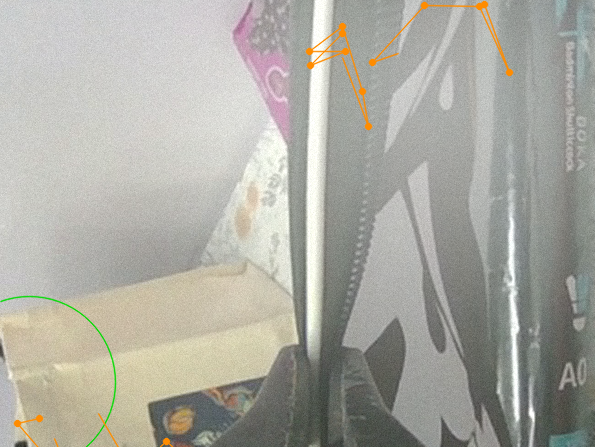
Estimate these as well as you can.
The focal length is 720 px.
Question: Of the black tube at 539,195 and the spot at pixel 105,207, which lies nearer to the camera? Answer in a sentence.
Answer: That's the black tube at 539,195.

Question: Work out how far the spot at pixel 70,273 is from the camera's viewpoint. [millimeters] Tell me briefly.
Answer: Close to 845 millimeters.

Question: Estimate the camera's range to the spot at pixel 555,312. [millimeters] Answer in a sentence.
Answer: The depth is 363 millimeters.

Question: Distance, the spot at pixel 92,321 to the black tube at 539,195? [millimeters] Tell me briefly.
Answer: Just about 448 millimeters.

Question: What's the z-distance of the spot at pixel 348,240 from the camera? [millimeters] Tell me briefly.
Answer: 128 millimeters or so.

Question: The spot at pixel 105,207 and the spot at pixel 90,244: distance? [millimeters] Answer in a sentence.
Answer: That's roughly 68 millimeters.

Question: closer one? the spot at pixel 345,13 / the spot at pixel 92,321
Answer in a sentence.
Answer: The spot at pixel 345,13 is nearer.

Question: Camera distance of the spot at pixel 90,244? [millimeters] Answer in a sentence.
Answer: It's about 810 millimeters away.

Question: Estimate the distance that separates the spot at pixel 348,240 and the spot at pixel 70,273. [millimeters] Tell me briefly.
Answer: roughly 770 millimeters

